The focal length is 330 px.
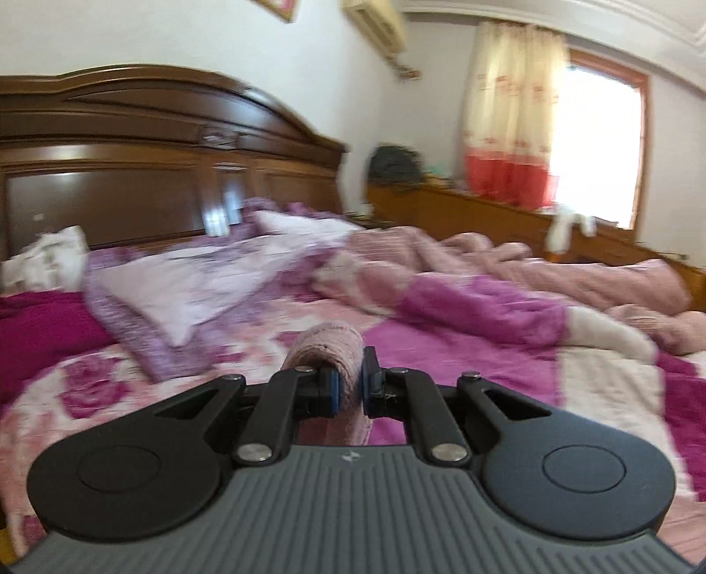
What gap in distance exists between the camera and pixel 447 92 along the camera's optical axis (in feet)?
7.93

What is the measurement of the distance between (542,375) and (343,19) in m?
2.12

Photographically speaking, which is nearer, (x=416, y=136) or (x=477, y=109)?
(x=477, y=109)

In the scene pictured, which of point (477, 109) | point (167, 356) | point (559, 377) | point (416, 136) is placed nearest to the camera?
point (167, 356)

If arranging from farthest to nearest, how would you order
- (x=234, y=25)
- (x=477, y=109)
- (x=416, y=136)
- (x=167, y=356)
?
1. (x=416, y=136)
2. (x=477, y=109)
3. (x=234, y=25)
4. (x=167, y=356)

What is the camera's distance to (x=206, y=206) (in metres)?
0.99

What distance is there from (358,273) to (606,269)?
0.90m

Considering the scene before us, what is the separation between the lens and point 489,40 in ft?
6.80

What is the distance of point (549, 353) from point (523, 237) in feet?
5.45

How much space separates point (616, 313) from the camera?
683mm

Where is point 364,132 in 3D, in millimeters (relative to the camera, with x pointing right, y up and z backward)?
(74, 1077, -2270)

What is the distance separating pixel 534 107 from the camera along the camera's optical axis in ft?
6.60

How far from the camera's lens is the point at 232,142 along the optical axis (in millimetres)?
1169

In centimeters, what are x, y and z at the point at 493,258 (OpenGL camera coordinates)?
(49.6, 7.4, -110.9)

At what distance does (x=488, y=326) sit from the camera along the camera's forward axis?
0.65m

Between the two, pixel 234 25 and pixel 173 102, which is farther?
pixel 234 25

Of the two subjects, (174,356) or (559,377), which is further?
(559,377)

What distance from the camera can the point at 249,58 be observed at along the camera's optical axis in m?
1.13

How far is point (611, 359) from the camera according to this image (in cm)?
53.9

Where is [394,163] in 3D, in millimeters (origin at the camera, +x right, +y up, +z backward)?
(304, 872, -2393)

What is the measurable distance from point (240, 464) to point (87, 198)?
898mm

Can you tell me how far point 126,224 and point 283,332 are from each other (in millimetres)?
554

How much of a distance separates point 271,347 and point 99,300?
31.9cm
